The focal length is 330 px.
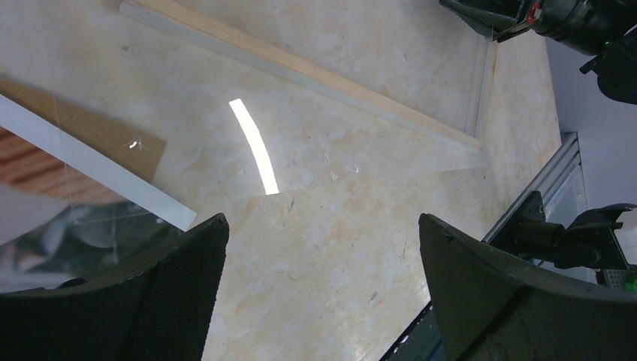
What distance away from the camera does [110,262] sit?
220 millimetres

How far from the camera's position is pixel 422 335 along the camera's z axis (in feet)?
1.407

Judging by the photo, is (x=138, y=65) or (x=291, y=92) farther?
(x=291, y=92)

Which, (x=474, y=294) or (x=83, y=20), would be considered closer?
(x=474, y=294)

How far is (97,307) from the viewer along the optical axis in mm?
61

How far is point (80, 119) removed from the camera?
8.19 inches

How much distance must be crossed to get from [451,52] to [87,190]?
1.406 feet

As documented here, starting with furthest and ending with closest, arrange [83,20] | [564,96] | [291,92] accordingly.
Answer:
[564,96] → [291,92] → [83,20]

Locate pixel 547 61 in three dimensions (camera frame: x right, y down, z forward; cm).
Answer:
(41.4, -22.1, 59.4)

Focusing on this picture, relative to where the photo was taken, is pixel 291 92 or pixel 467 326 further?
pixel 291 92

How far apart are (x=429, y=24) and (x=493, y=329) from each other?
401 millimetres

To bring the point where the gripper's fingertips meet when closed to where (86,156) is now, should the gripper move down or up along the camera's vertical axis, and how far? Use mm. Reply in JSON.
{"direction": "up", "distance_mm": 35}

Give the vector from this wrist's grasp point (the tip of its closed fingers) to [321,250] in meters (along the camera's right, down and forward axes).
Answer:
(-0.003, 0.051, 0.179)

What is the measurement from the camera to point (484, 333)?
8.9 cm

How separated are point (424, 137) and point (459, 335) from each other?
329 millimetres

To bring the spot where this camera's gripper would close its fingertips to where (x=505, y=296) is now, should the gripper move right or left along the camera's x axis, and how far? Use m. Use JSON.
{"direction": "right", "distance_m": 0.045}

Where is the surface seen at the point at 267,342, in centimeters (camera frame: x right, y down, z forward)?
(-5.3, 15.0, 30.0)

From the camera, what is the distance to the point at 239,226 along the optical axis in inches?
10.90

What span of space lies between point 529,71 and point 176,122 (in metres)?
0.585

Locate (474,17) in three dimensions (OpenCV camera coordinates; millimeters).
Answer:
(165, -179, 353)

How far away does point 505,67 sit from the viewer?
1.675ft

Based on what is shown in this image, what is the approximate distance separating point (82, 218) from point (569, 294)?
0.252 m

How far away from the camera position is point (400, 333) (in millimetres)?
407

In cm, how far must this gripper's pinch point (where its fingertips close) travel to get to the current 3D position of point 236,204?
14.5

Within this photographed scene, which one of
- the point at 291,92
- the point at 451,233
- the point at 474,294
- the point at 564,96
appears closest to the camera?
the point at 474,294

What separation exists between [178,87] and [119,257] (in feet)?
0.422

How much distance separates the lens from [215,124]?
260 millimetres
